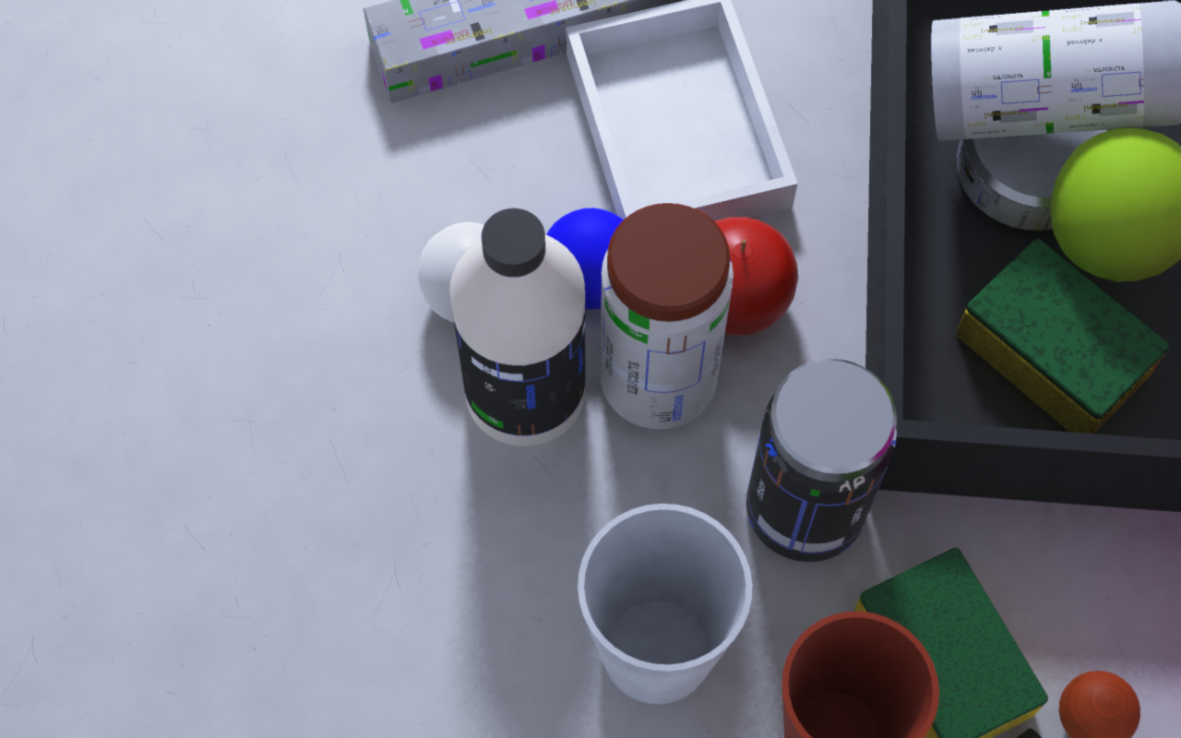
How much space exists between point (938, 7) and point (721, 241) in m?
0.32

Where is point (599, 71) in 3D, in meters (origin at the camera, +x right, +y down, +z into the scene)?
(0.005, -0.179, 1.102)

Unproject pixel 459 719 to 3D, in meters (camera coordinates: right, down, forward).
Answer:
(-0.067, 0.180, 0.942)

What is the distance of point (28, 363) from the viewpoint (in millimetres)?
1025

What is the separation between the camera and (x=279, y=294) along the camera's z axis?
3.422ft

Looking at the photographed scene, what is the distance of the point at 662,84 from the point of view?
1.10m

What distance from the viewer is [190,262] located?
1.05 metres

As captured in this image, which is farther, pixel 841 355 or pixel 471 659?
pixel 841 355

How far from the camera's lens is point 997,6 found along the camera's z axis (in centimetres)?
112.2

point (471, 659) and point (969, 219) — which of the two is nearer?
point (471, 659)

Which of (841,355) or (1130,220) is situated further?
(841,355)

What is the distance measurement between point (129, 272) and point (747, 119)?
1.218 feet

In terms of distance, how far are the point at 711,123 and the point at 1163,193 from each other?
0.27 metres

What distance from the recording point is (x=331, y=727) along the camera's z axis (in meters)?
0.94

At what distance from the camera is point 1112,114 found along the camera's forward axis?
0.97 metres

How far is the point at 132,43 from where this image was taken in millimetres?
1114

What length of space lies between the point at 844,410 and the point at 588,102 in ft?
0.96
